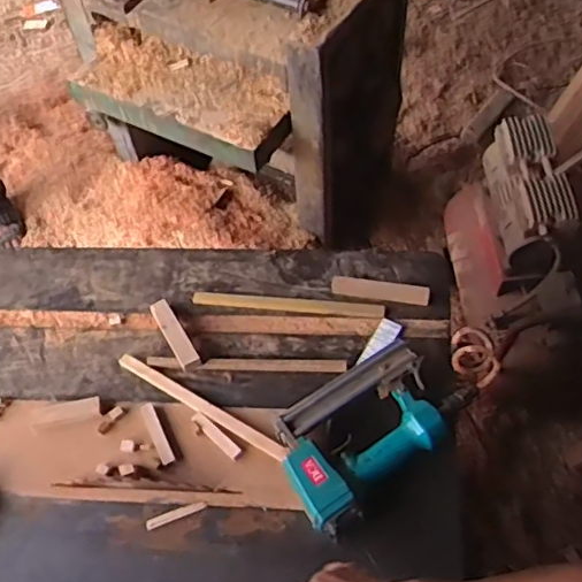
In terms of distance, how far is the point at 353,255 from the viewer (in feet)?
3.237

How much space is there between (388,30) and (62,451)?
1155 mm

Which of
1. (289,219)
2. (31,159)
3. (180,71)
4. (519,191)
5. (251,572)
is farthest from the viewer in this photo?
(31,159)

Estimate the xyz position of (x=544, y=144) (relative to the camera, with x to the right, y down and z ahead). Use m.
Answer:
(0.494, -0.286, 1.255)

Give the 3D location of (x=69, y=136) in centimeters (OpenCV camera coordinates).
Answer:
(-73.8, -51.6, 219.5)

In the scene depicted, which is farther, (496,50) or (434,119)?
(496,50)

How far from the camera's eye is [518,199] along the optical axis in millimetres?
1237

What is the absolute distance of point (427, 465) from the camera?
0.803m

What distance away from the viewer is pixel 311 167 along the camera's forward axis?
4.722 ft

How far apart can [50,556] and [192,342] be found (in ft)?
1.049

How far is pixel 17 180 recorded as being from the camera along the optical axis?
2093 mm

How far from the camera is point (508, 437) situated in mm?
1454

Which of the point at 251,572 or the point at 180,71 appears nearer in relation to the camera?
the point at 251,572

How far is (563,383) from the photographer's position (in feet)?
4.243

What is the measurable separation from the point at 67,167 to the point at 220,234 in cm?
77.1

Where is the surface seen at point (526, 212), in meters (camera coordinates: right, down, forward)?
(0.440, -0.147, 1.205)

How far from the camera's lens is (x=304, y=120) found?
134.1 cm

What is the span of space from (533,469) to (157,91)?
1.178 meters

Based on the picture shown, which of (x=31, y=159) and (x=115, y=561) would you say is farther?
(x=31, y=159)

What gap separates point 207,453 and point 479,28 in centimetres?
236.8

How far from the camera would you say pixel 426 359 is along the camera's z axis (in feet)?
2.817

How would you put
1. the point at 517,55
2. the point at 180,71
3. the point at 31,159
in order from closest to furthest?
the point at 180,71 → the point at 31,159 → the point at 517,55

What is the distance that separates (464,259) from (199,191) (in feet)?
2.328
